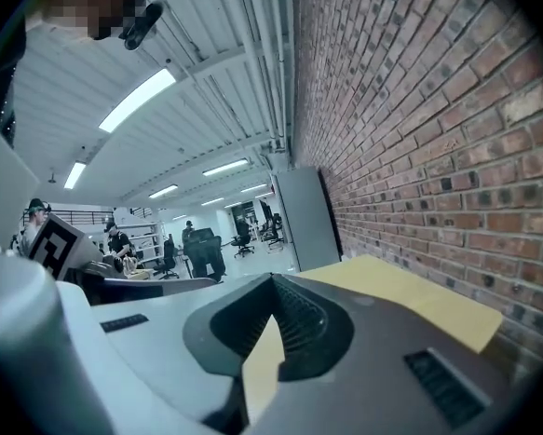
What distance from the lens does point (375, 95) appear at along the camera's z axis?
16.18 inches

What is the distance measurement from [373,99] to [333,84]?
1.348ft

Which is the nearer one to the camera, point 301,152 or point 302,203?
point 302,203

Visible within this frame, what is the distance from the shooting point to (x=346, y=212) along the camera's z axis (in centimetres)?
125.1

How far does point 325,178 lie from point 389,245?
1096mm

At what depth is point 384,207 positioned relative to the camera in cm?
67.3

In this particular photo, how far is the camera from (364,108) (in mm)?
524

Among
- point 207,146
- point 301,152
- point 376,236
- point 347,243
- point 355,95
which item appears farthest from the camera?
point 207,146

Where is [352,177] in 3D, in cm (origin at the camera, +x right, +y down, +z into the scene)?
(60.8, -29.4, 94.1)

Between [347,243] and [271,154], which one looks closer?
[347,243]

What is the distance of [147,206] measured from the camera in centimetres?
434.2

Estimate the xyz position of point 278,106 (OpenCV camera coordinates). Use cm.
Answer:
(10.0, -166.3, 175.7)

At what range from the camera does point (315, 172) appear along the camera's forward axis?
1.64 m

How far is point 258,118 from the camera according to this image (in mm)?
2499

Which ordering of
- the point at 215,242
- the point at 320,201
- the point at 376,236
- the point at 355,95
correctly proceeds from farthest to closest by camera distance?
the point at 215,242, the point at 320,201, the point at 376,236, the point at 355,95

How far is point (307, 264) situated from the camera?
1685mm

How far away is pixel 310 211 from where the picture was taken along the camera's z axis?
5.456ft

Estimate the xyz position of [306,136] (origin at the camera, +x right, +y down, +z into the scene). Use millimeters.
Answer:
(502, -1137, 1766)

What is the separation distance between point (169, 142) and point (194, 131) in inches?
25.56

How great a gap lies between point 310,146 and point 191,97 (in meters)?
1.98

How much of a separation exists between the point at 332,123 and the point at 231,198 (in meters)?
4.68

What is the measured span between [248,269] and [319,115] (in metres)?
3.65

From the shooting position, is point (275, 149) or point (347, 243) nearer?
point (347, 243)
